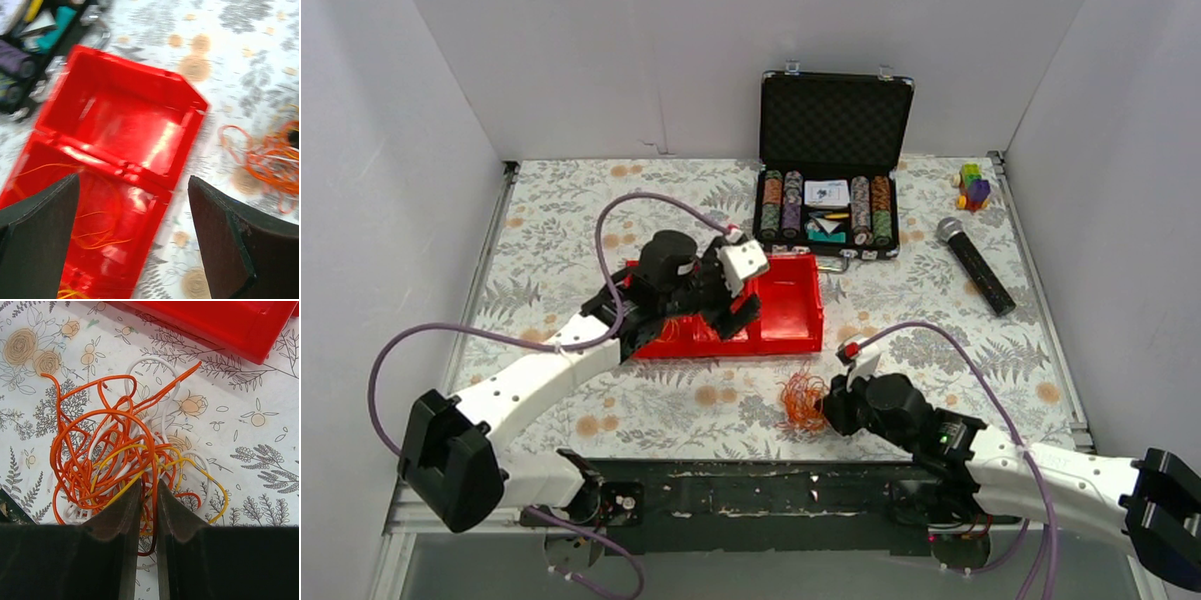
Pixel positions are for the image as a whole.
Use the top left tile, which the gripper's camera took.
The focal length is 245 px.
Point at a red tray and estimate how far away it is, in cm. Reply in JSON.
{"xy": [128, 125], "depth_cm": 35.1}
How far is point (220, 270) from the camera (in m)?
0.094
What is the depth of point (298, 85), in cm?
32.7
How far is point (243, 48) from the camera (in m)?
0.349
